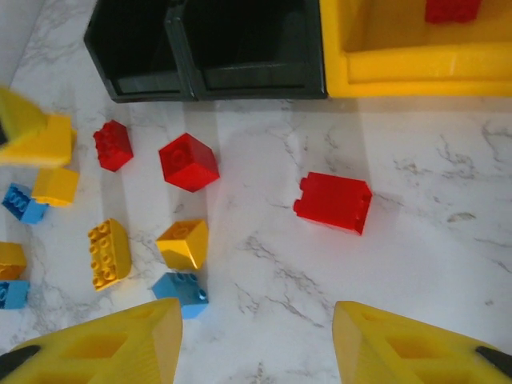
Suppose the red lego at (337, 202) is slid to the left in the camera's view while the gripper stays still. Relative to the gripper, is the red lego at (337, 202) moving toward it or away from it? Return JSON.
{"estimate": "toward it"}

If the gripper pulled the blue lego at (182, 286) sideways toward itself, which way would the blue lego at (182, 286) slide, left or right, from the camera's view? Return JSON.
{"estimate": "right"}

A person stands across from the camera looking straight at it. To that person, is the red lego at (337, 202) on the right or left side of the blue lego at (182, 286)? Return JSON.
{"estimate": "left"}

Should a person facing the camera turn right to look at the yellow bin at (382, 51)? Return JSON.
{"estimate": "no"}

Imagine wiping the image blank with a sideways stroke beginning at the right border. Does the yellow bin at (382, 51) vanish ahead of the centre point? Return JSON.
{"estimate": "yes"}

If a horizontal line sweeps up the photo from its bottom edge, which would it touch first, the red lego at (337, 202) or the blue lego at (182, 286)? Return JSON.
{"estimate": "the blue lego"}

